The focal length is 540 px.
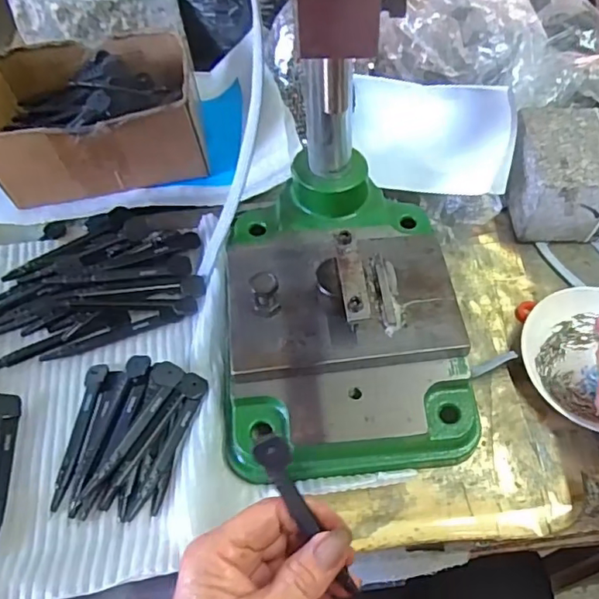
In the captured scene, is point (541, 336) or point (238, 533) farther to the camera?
point (541, 336)

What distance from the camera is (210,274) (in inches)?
16.91

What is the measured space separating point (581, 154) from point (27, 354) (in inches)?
17.12

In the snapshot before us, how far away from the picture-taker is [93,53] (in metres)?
0.513

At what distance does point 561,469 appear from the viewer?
32.8 cm

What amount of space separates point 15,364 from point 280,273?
0.622 feet

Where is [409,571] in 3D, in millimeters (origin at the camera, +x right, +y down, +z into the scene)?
(67, 166, 311)

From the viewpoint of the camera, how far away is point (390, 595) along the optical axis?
455mm

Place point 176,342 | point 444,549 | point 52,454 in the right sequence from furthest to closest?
point 176,342, point 52,454, point 444,549

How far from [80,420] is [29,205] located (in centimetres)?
20.0

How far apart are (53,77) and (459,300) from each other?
380 millimetres

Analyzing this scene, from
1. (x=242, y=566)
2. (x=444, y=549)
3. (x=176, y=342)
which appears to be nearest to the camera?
(x=242, y=566)

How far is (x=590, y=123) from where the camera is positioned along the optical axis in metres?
0.438

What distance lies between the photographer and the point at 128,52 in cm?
50.9

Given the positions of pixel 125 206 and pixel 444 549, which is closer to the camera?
pixel 444 549

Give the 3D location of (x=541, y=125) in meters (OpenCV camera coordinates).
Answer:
(0.199, -0.141, 0.438)

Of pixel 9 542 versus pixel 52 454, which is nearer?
pixel 9 542

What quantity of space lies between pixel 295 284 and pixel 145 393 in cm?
12.0

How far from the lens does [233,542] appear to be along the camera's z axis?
243 mm

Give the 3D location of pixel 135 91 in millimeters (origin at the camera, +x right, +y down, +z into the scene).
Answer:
(-129, -167, 491)

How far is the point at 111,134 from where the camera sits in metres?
0.437

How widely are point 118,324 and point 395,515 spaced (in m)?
0.236

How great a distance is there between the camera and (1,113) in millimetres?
494
